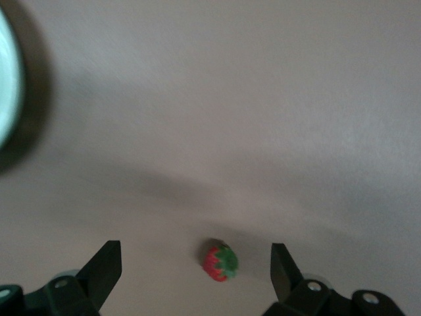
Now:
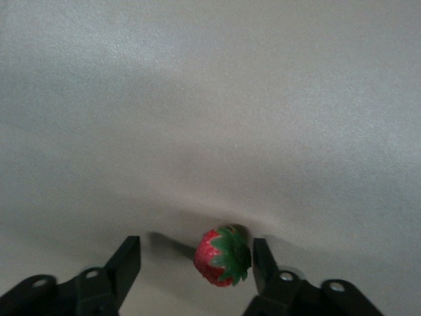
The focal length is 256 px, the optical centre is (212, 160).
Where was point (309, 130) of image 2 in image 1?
[273, 187]
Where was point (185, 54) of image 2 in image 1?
[199, 144]
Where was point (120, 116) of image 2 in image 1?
[159, 179]
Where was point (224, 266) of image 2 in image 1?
[222, 269]
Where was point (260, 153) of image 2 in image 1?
[244, 201]
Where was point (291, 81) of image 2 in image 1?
[261, 159]
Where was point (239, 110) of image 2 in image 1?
[231, 176]
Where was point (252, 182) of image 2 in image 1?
[240, 218]
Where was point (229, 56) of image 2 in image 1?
[225, 145]
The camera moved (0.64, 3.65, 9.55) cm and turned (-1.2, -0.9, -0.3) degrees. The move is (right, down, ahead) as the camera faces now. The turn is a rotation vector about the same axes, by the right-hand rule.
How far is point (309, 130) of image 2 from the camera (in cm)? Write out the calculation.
Match in image 1: (273, 187)
Lens distortion: small
Without the rotation = (273, 187) rotated by (1.2, 0.9, 0.3) degrees = (277, 182)
Disparity in y = 182 − 130 = 52 px
Pixels from centre = 182 − 160 = 22 px
Depth = (focal length × move down − pixels from centre × move ahead) / disparity = (256 × 3.65 − 22 × 9.55) / 52 = (934.4 − 210.1) / 52 = 724.3 / 52 = 13.9 cm
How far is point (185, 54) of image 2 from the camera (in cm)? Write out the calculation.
Match in image 1: (199, 144)
Lens distortion: small
Without the rotation = (199, 144) rotated by (1.2, 0.9, 0.3) degrees = (203, 139)
Disparity in y = 139 − 54 = 85 px
Pixels from centre = 139 − 160 = -21 px
Depth = (focal length × move down − pixels from centre × move ahead) / disparity = (256 × 3.65 − (-21) × 9.55) / 85 = (934.4 − (-200.55)) / 85 = 1134.95 / 85 = 13.4 cm
